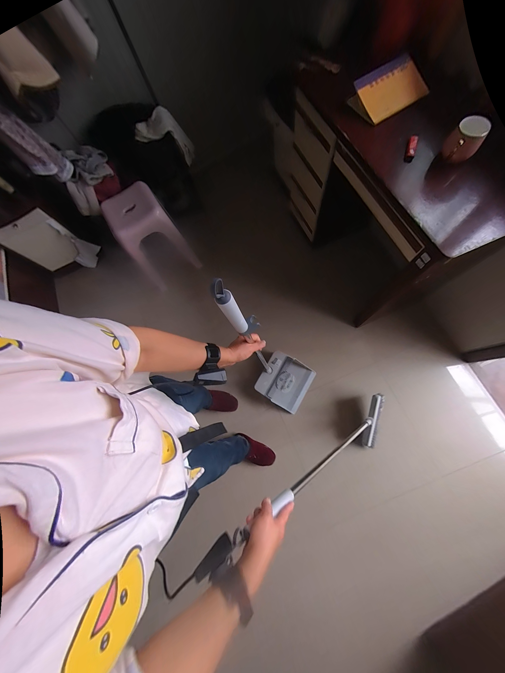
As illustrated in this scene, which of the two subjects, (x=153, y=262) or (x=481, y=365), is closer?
(x=481, y=365)

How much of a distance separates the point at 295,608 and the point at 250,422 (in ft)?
2.829

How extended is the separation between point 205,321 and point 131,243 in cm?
78.4

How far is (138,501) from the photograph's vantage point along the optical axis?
23.0 cm

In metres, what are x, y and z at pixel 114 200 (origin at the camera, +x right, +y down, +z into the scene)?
(-0.677, -0.669, 1.055)

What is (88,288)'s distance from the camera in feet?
5.068

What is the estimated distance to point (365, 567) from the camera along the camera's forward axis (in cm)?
99.5

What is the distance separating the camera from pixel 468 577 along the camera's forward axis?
894mm

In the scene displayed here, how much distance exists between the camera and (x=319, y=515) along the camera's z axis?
3.561ft

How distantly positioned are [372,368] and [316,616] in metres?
1.168

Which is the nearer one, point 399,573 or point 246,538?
point 246,538

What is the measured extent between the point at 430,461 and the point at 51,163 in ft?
7.520

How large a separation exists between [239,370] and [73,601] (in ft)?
3.748

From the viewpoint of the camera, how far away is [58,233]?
1.287 meters

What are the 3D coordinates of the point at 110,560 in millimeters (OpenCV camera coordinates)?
(-124, 197, 189)

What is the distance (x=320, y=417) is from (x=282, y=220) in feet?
3.978

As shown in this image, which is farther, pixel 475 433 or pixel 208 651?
pixel 475 433

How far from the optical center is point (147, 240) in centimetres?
121.3

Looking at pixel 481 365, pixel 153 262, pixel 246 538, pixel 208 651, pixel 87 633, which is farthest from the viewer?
pixel 153 262

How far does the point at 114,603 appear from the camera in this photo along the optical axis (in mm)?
189

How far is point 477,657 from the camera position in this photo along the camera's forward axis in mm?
791

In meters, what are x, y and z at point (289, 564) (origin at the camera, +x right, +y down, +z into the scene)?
(0.179, 1.108, 1.043)

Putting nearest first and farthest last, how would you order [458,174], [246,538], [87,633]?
[87,633] → [246,538] → [458,174]
